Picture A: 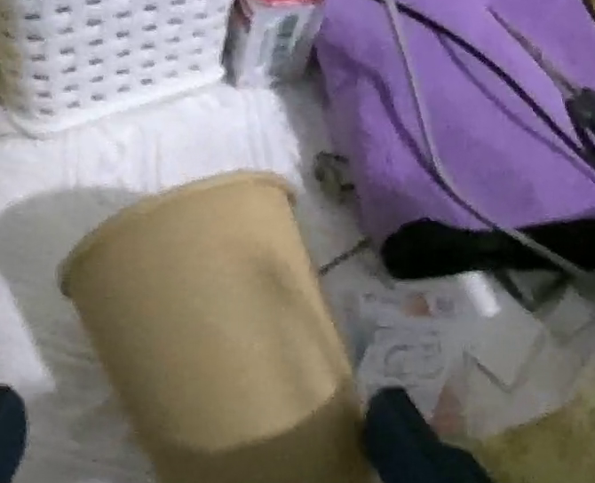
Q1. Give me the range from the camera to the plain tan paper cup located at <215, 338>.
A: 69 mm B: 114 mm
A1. B: 114 mm

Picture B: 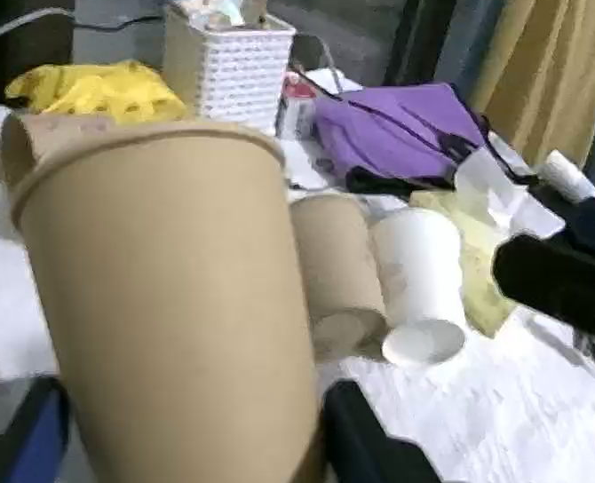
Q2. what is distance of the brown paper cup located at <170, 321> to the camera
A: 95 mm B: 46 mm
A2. A: 95 mm

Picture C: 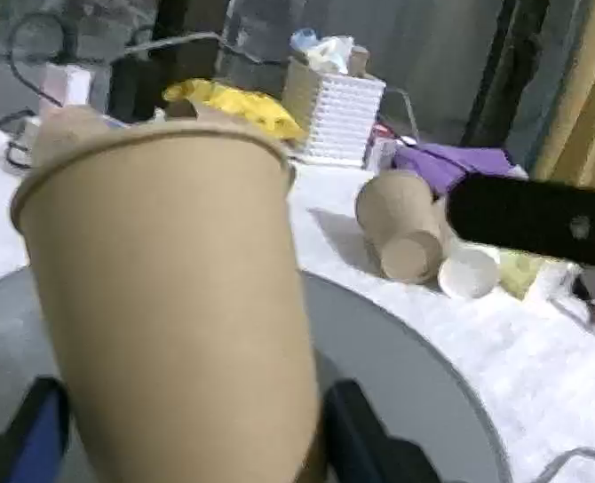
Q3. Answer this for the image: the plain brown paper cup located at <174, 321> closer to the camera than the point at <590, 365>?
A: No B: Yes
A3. B: Yes

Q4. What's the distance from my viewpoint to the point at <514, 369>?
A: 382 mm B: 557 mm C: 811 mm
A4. A: 382 mm

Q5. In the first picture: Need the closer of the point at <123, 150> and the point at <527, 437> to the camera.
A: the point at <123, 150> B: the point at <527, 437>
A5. B: the point at <527, 437>

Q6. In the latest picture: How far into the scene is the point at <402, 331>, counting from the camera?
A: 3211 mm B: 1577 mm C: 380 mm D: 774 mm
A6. C: 380 mm

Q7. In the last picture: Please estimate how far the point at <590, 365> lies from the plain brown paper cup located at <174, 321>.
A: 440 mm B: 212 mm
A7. A: 440 mm

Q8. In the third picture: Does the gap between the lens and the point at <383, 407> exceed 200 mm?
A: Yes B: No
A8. A: Yes

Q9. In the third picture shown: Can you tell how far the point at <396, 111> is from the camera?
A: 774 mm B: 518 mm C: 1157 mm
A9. C: 1157 mm

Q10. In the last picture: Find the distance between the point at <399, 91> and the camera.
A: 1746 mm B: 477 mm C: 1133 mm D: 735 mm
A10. C: 1133 mm

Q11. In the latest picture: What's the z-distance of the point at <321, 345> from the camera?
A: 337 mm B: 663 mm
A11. A: 337 mm

